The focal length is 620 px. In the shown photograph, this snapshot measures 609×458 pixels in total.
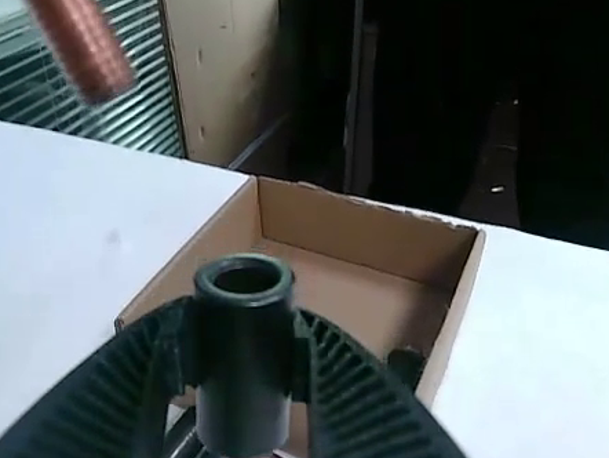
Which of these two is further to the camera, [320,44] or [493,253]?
[320,44]

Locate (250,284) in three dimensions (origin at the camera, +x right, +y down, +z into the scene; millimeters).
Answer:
(-12, 13, 140)

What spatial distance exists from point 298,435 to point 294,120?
1.54m

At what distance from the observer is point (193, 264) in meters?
0.36

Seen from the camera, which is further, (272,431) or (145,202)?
(145,202)

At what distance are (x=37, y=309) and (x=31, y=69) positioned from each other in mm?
649

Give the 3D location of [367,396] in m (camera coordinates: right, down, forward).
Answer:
(0.010, 0.028, 0.104)

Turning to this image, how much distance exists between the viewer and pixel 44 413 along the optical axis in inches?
3.74

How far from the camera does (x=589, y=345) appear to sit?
36.6 cm

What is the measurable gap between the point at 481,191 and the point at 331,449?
119.6 centimetres

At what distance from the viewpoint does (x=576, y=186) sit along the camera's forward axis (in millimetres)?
877

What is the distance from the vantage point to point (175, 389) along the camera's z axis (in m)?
0.12

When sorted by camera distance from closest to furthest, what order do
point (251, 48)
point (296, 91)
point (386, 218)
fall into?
point (386, 218) → point (251, 48) → point (296, 91)

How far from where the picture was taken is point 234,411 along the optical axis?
13.2 centimetres

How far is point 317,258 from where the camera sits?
1.399 ft

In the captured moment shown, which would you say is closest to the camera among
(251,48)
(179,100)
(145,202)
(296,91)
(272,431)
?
(272,431)

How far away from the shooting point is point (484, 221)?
1.27 meters

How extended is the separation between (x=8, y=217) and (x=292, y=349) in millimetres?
407

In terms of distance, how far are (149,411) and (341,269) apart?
321 millimetres

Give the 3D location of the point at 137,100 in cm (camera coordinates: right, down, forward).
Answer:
(-30.9, -23.8, 112.8)

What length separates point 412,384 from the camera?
1.055ft

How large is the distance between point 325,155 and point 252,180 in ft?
5.08
